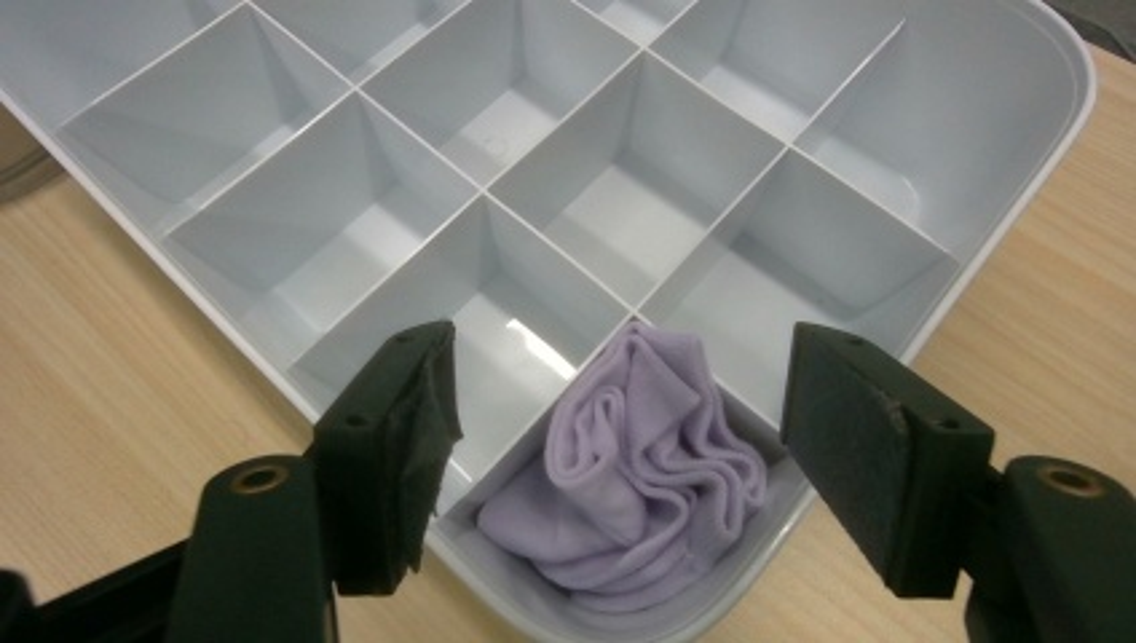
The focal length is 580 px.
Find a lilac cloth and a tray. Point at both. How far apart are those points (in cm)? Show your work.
Lilac cloth: pixel (625, 513), depth ≈ 15.6 cm
Tray: pixel (542, 170), depth ≈ 20.5 cm
Difference across the image ≈ 10.7 cm
Depth difference = 20.5 - 15.6 = 4.9 cm
Distance = sqrt(difference across the image^2 + depth difference^2) = sqrt(10.7^2 + 4.9^2) = 11.8 cm
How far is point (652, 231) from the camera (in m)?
0.239
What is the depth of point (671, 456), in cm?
16.1
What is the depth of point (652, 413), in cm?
16.3
